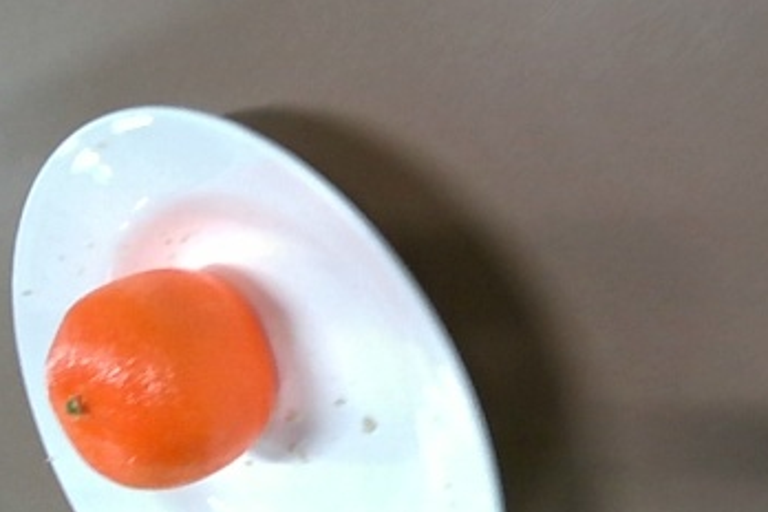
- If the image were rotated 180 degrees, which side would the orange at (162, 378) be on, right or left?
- right
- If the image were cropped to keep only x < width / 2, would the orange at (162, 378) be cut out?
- no
